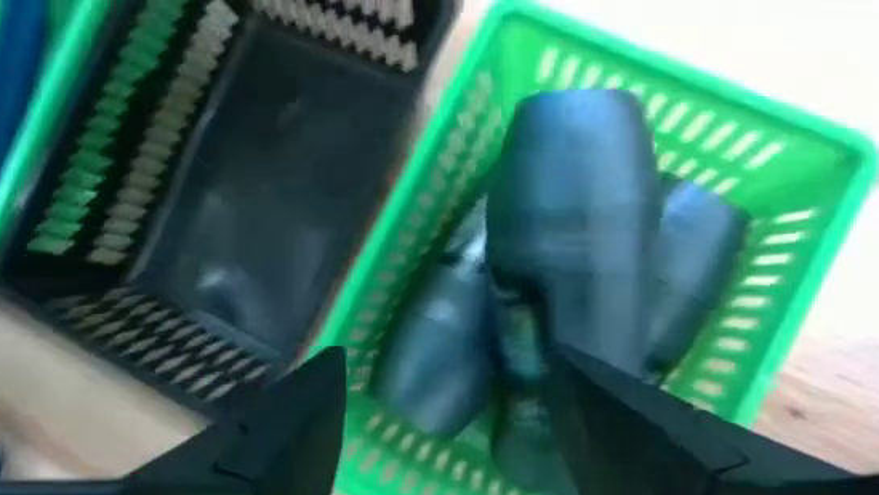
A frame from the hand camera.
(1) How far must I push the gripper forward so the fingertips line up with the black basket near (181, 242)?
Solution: 0.119m.
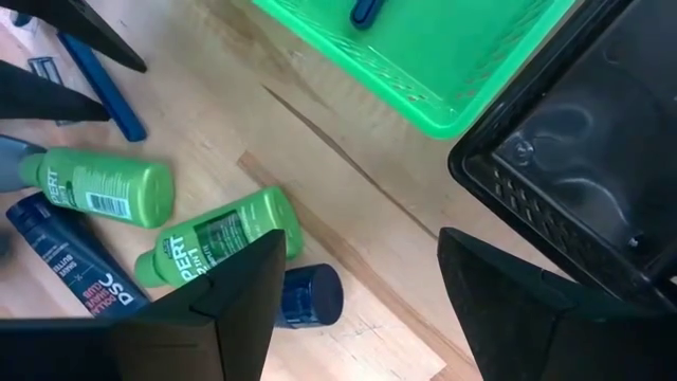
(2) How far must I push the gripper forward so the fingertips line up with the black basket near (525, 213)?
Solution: 0.009m.
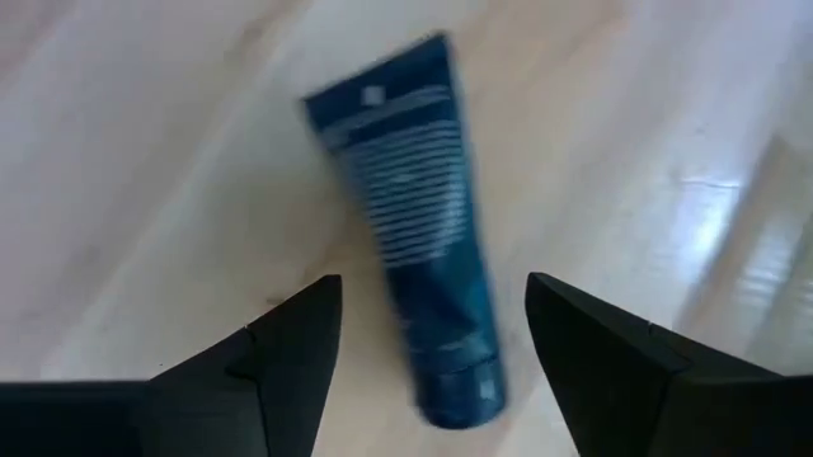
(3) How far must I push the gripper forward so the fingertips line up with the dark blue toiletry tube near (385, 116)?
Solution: 0.006m.
